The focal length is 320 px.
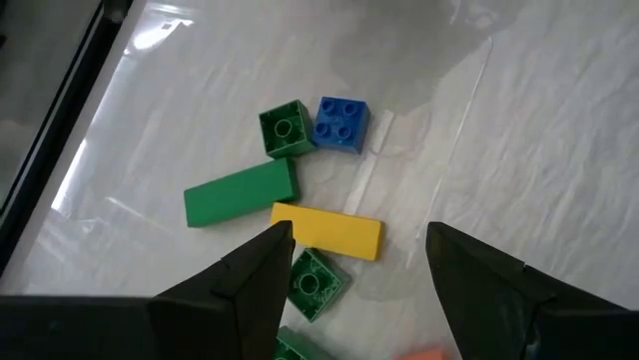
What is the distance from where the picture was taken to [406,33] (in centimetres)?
23.6

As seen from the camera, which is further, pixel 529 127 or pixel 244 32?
pixel 244 32

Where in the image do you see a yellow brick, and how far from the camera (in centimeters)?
(327, 232), 21.1 centimeters

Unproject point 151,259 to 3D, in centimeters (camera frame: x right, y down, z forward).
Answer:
(-14.6, 6.5, 27.4)

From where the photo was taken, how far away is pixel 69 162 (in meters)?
0.329

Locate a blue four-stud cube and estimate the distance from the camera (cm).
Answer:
(340, 122), 21.7 cm

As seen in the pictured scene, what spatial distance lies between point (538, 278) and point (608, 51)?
20.5 centimetres

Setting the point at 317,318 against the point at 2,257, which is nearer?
the point at 317,318

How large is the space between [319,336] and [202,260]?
110 millimetres

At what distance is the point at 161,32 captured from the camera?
320 mm

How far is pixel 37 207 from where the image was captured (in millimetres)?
333

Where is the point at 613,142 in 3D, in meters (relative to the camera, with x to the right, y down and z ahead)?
(0.167, -0.023, 0.184)

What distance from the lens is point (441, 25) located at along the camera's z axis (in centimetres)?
22.9

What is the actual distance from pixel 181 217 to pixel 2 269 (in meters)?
0.227

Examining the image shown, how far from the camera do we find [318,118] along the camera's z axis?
0.728 feet

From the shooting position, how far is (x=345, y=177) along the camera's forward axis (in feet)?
0.759

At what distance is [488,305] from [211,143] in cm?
25.0

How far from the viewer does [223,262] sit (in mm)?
76
